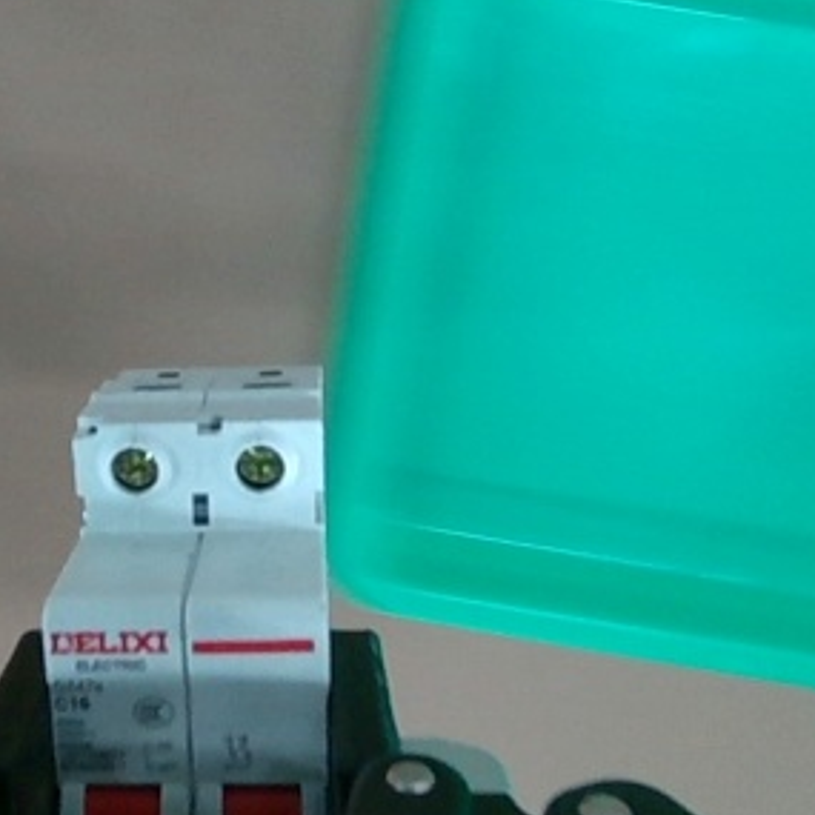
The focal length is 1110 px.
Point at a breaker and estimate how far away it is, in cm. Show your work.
Location: (184, 624)
Opposite edges: (47, 662), (327, 658)
Size in the image = sqrt((327 - 47)**2 + (662 - 658)**2) = 280 px
True size ~ 3.5 cm
Distance from the camera = focal length * true size / size in the image = 1110 * 3.5 / 280 = 13.9 cm
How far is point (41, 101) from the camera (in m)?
0.41
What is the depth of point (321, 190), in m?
0.41
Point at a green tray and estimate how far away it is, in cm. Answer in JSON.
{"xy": [756, 350], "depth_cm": 40.8}
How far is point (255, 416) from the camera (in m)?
0.16
